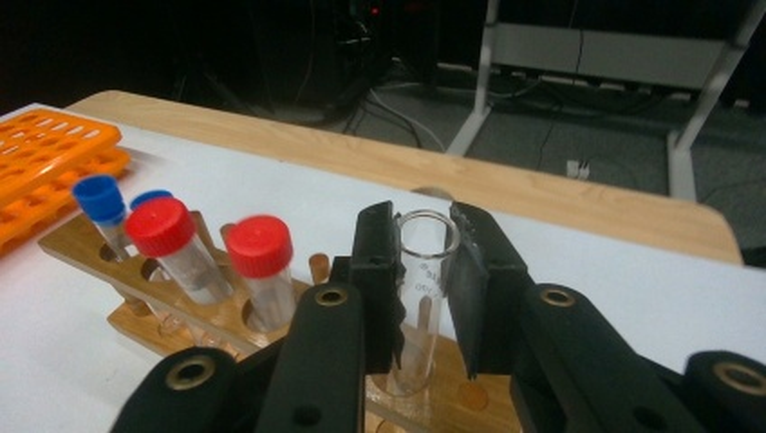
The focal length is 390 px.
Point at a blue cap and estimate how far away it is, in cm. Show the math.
Position in the image: (96, 193)
Opposite edges: (91, 177), (106, 223)
Size in pixels = sqrt((106 - 91)^2 + (223 - 177)^2) = 48 px
True size ≈ 2.0 cm
Distance from the camera = focal length * true size / size in pixels = 390 * 2.0 / 48 = 16.2 cm
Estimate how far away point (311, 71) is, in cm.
153.8
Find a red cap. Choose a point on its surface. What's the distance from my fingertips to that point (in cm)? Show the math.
Where the fingertips would meet: at (413, 238), depth ≈ 11.2 cm
Red cap: at (259, 244), depth ≈ 12.6 cm
Forward = object depth - fingertip depth = 12.6 - 11.2 = 1.4 cm
Right of the fingertips ≈ -4.8 cm
Down from the fingertips ≈ 0.3 cm
Straight-line distance = sqrt(forward^2 + right^2 + down^2) = sqrt(1.4^2 + (-4.8)^2 + 0.3^2) = 5.0 cm
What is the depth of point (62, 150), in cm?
33.3
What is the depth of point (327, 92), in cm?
162.6
